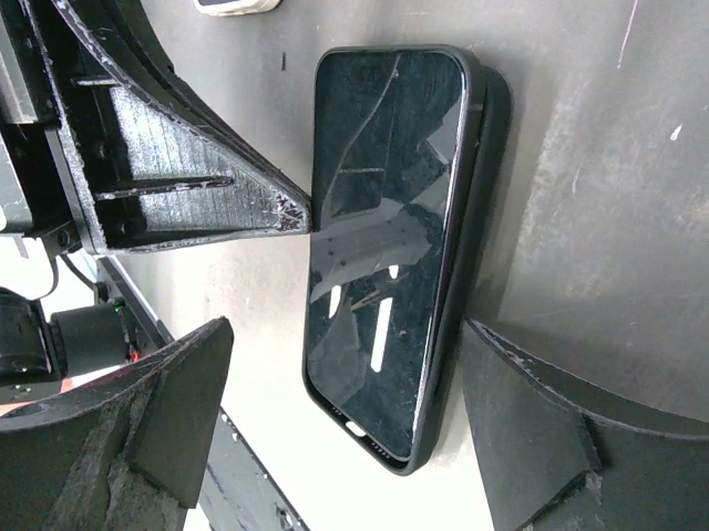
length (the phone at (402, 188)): 15 cm
